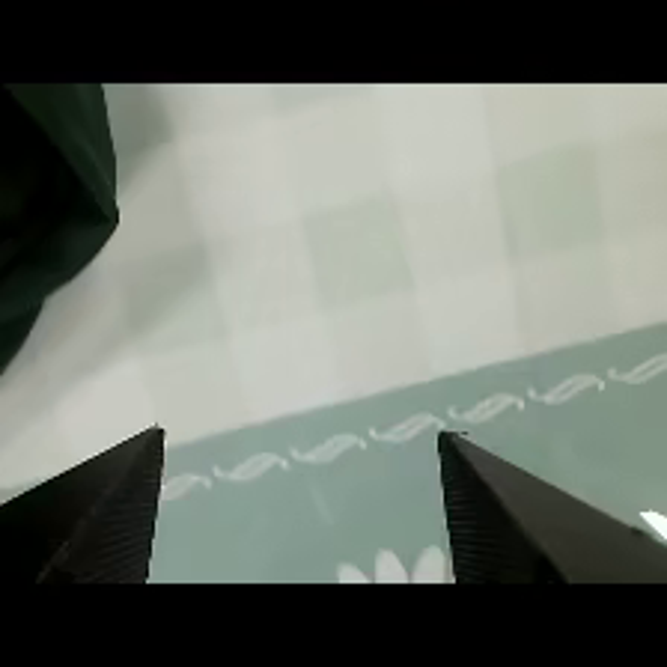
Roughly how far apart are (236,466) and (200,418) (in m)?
0.026

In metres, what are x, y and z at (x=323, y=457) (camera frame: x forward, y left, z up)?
(0.308, -0.005, -0.048)

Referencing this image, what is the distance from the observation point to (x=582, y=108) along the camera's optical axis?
271mm

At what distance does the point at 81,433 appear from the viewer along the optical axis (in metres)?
0.302

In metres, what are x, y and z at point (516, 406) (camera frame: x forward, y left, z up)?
(0.304, -0.088, -0.026)

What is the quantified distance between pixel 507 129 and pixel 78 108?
0.158 m

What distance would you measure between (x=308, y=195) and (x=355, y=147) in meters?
0.025

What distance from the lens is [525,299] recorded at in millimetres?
291

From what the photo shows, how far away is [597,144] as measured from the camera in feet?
0.902

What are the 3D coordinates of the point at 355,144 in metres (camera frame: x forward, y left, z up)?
(0.272, -0.017, 0.076)

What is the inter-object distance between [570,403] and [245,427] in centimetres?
13.8

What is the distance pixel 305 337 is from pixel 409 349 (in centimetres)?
4.3

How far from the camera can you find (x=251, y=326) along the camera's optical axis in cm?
29.1

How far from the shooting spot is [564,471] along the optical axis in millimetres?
313

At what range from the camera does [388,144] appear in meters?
0.273

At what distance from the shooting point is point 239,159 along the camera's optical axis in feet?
0.894

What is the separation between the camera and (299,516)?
0.315 meters

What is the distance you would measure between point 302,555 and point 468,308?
13.2cm
